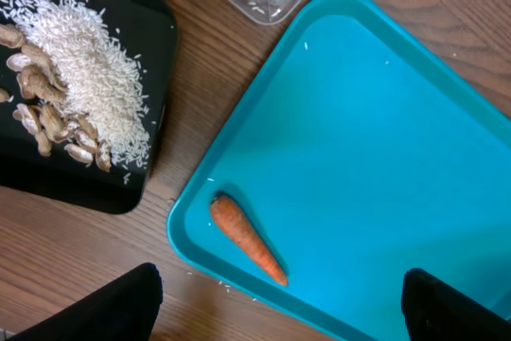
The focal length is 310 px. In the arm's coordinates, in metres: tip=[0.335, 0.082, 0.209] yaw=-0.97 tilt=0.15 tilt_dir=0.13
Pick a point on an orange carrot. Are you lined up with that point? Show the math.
Orange carrot: at (230, 219)
Going straight down, the gripper lands at: (267, 137)
Gap right in the picture ~ -0.036 m
Gap up in the picture ~ -0.074 m
Picture right, in the arm's axes = (cos(yaw), sin(yaw)) = (cos(-0.97), sin(-0.97)) = (0.565, -0.825)
Picture up, in the arm's axes = (-sin(yaw), cos(yaw)) = (0.825, 0.565)
Move = gap right * picture right + gap up * picture up = -0.036 * (0.565, -0.825) + (-0.074) * (0.825, 0.565) = (-0.081, -0.012) m
Target = tip + move = (0.335, 0.082) + (-0.081, -0.012) = (0.254, 0.070) m
Distance to move = sqrt((-0.081)**2 + (-0.012)**2) = 0.082 m
Lined up (within 0.02 m)? 0.082 >= 0.02, so no
